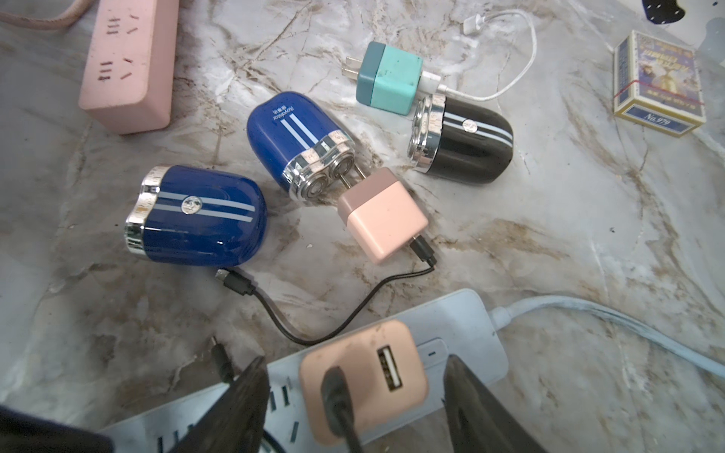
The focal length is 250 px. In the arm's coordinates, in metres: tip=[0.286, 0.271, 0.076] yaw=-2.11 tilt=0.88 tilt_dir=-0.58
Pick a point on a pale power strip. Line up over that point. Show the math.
Pale power strip: pixel (463, 326)
Spot straight below the gripper: (358, 369)
Error right in the image ≈ 0.057 m
Error up in the image ≈ 0.016 m
Image right, in the arm's axes = (cos(yaw), sin(yaw)) = (cos(-2.11), sin(-2.11)) = (-0.513, -0.858)
Image up, in the arm's axes = (-sin(yaw), cos(yaw)) = (0.858, -0.513)
Move = error right × image right + error up × image up = 0.057 × (-0.513, -0.858) + 0.016 × (0.858, -0.513) = (-0.016, -0.057) m
New position = tip + move = (0.286, 0.271) + (-0.016, -0.057) = (0.270, 0.214) m
Distance to move = √((-0.016)² + (-0.057)²) = 0.059 m
Lined up before moving (within 0.02 m)? 0.059 ≥ 0.02, so no
